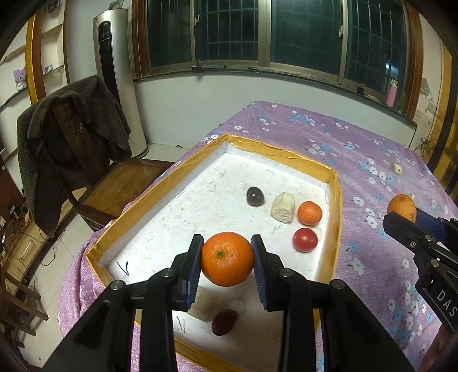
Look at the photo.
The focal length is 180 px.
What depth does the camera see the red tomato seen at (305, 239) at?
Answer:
17.8 centimeters.
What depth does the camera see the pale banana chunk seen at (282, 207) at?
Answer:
20.5 centimeters.
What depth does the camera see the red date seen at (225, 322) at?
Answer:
12.6 centimeters.
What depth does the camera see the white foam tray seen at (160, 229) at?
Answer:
20.6 centimeters.
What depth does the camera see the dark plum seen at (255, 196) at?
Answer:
23.2 centimeters.
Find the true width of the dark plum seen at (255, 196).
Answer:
2.4 centimeters.
